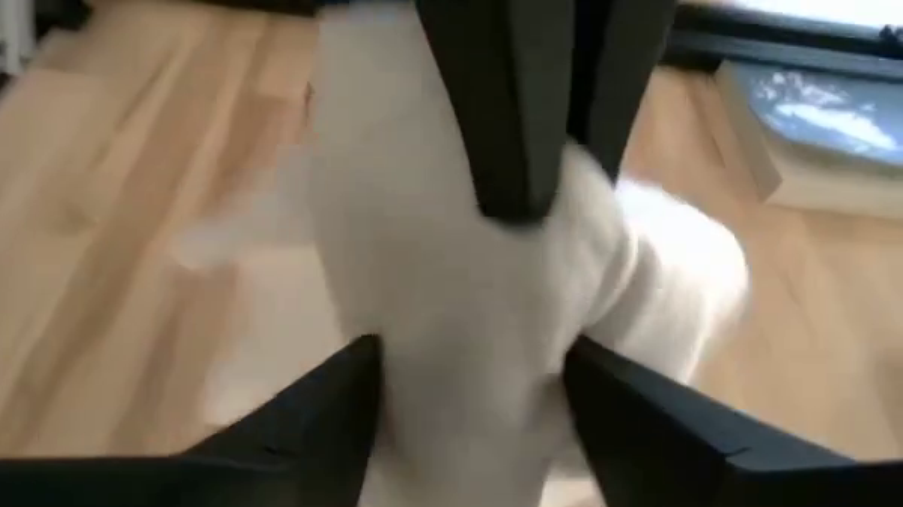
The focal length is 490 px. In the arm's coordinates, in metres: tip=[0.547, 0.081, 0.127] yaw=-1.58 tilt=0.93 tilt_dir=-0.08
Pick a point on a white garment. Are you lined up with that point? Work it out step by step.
White garment: pixel (465, 301)
Spot straight below the gripper: (476, 356)
Offset right in the image ≈ -0.007 m
Offset up in the image ≈ 0.001 m
Image right, in the arm's axes = (cos(yaw), sin(yaw)) = (cos(-1.58), sin(-1.58)) = (-0.009, -1.000)
Image up, in the arm's axes = (-sin(yaw), cos(yaw)) = (1.000, -0.009)
Move = offset right * image right + offset up * image up = -0.007 * (-0.009, -1.000) + 0.001 * (1.000, -0.009) = (0.001, 0.007) m
Target = tip + move = (0.547, 0.081) + (0.001, 0.007) = (0.548, 0.088) m
Length of the move = sqrt(0.001^2 + 0.007^2) = 0.007 m
Lined up (within 0.02 m)? 0.007 < 0.02, so yes
